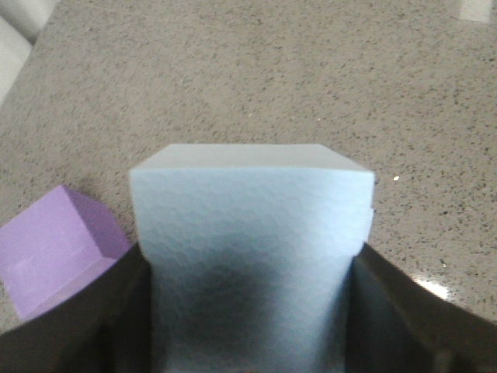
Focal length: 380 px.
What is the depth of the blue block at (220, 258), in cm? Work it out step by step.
Actual span: about 5.2 cm
Opposite edges: (145, 258), (352, 258)
Span in the image = 352 - 145 = 207 px
Distance from the camera = focal length * actual span / span in the image = 380 * 5.2 / 207 = 9.5 cm
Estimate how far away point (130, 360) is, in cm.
8.3
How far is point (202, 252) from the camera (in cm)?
9.3
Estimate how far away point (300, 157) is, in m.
0.106
